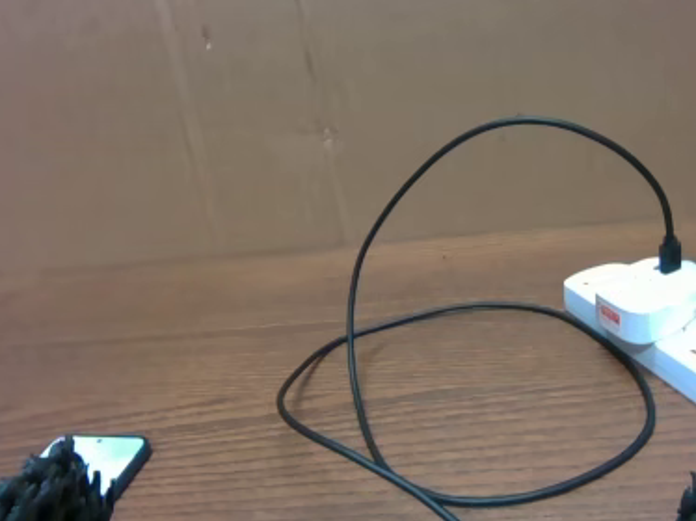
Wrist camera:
Tell me the along-axis distance from the gripper's tips to the phone located at column 118, row 454. 0.225 m
Which way should the end effector shift to line up with the phone located at column 118, row 454, left or right? left
